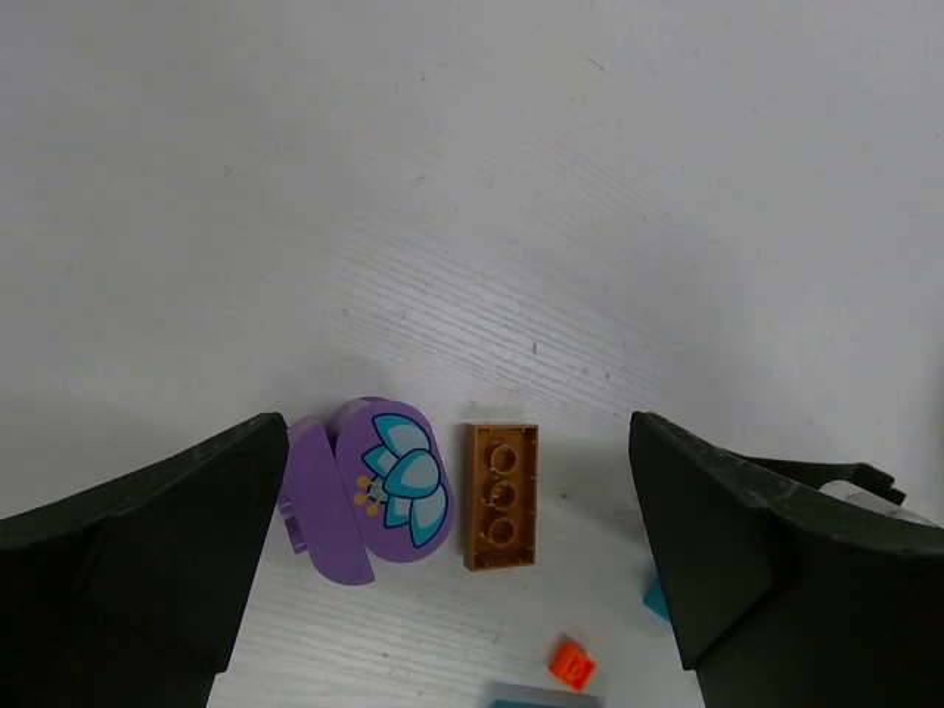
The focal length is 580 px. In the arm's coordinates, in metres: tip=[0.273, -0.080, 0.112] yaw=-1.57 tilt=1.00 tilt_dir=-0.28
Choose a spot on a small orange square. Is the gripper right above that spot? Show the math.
Small orange square: pixel (571, 664)
Spot straight below the gripper: (385, 415)
Gap right in the picture ≈ 0.098 m
Gap up in the picture ≈ -0.122 m
Picture right, in the arm's axes = (cos(yaw), sin(yaw)) = (cos(-1.57), sin(-1.57)) = (0.001, -1.000)
Picture up, in the arm's axes = (-sin(yaw), cos(yaw)) = (1.000, 0.001)
Move = gap right × picture right + gap up × picture up = 0.098 × (0.001, -1.000) + (-0.122) × (1.000, 0.001) = (-0.122, -0.098) m
Goal = tip + move = (0.273, -0.080) + (-0.122, -0.098) = (0.151, -0.178) m
Distance to move = √((-0.122)² + (-0.098)²) = 0.156 m
Lined up (within 0.02 m)? 0.156 ≥ 0.02, so no
